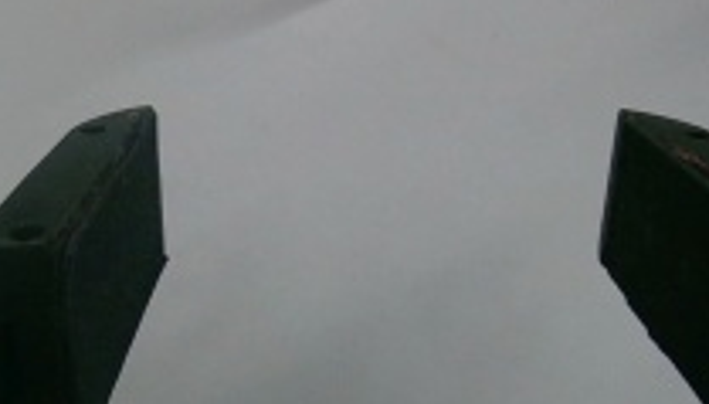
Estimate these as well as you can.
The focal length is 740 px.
depth reading for point (378,259) = 18 centimetres
camera-to-point (161,72) distance = 21 centimetres
point (157,45) distance from viewpoint = 21 centimetres
camera distance difference point (42,18) vs point (401,310) = 5 centimetres
